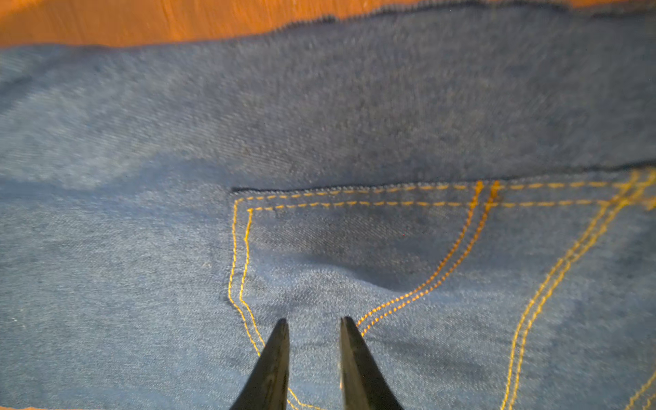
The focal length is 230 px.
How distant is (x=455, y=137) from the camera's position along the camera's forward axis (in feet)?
0.29

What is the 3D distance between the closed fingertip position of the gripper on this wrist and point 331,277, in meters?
0.03

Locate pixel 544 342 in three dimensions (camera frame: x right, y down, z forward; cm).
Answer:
(10.2, 6.0, 10.3)

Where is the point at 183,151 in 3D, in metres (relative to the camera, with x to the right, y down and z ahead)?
(-0.060, -0.020, 0.102)

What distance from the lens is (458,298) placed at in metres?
0.11

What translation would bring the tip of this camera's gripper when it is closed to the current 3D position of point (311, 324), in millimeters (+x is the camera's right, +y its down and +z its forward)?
(-2, 13, 32)

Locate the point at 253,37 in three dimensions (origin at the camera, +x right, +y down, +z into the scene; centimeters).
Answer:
(-2.5, -5.9, 8.9)

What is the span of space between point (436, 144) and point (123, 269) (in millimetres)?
172

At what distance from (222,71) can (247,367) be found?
0.16 metres

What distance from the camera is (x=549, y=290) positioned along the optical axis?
0.317ft

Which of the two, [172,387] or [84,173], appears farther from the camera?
[172,387]

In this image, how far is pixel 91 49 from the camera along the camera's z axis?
97 millimetres

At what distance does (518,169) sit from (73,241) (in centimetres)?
21.9

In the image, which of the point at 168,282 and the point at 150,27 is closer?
the point at 150,27

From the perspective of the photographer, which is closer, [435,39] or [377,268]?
[435,39]

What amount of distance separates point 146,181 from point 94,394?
19.3 cm

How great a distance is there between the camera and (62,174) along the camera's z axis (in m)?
0.11

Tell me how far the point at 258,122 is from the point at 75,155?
3.51 inches

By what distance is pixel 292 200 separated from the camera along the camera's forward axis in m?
0.11

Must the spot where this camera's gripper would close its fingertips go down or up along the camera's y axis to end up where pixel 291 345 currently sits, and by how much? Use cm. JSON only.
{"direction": "down", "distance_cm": 2.8}

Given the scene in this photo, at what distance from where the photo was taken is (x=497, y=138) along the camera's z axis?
8.7 cm

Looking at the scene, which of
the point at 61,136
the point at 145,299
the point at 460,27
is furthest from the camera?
the point at 145,299

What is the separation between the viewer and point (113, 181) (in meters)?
0.11

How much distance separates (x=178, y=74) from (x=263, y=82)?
36mm

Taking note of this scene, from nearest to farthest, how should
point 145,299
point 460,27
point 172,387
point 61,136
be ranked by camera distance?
point 460,27
point 61,136
point 145,299
point 172,387

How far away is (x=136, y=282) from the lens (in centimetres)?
13.2

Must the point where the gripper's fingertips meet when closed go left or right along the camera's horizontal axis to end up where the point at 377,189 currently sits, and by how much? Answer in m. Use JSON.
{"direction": "right", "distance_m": 0.027}
